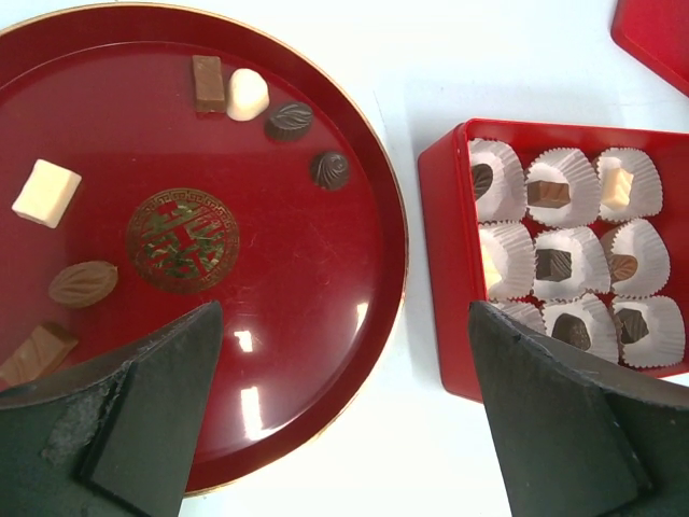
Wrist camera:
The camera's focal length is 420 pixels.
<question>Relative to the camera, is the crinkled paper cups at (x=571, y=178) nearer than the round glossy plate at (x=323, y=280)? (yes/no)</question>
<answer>No.</answer>
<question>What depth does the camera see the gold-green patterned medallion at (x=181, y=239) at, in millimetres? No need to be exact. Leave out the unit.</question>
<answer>273</answer>
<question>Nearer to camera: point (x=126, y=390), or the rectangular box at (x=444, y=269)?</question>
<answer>point (x=126, y=390)</answer>
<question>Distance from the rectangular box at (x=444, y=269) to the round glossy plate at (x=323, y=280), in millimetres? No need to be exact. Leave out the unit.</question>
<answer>90</answer>
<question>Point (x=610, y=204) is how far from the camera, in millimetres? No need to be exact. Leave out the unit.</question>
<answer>390</answer>
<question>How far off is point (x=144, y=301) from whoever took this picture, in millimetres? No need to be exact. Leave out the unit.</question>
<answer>262</answer>
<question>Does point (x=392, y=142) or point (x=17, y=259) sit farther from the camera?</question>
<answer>point (x=392, y=142)</answer>
